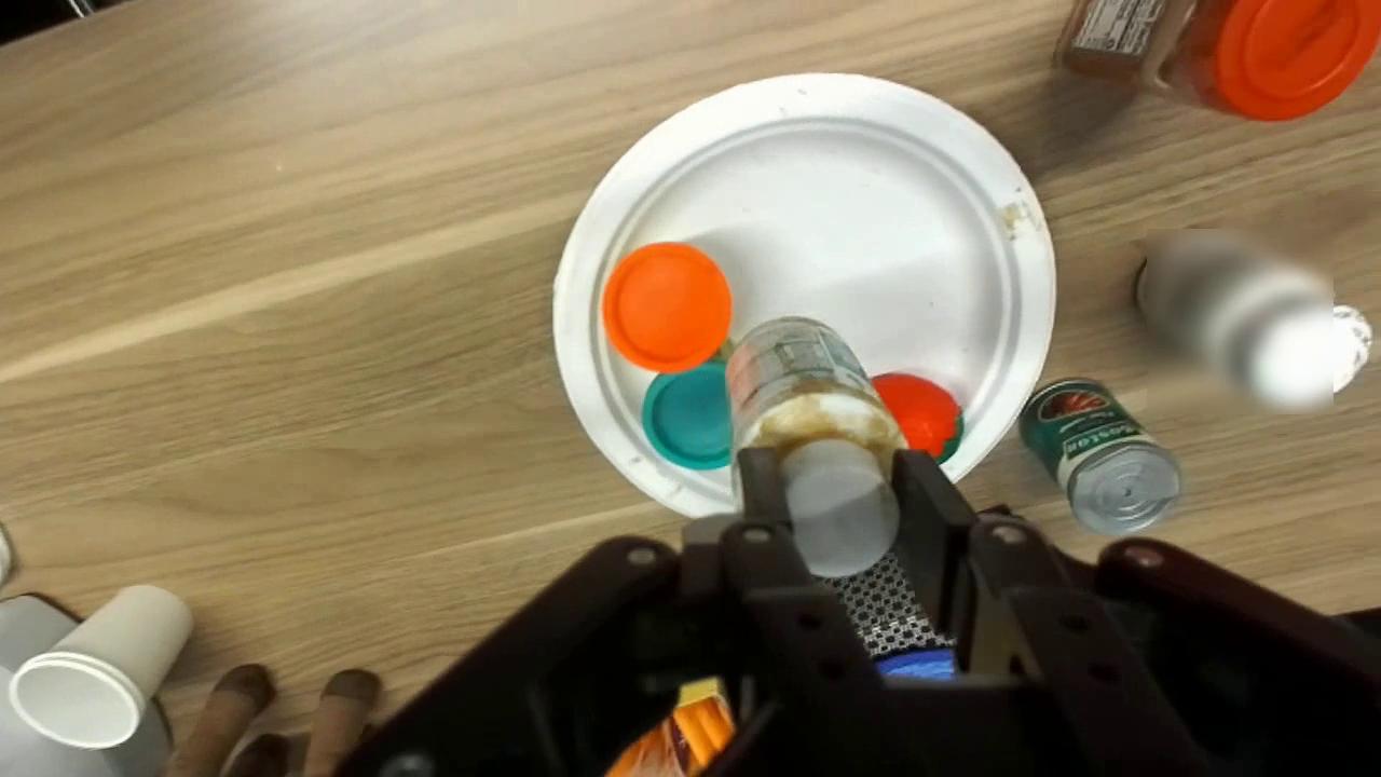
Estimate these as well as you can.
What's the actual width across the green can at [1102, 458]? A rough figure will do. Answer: I'd estimate 4 cm.
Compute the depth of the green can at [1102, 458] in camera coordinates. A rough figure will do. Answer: It's 33 cm away.
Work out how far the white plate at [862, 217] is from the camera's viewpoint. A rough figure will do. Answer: About 34 cm from the camera.
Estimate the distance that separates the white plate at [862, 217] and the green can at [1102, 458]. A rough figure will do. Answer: Roughly 14 cm in a straight line.
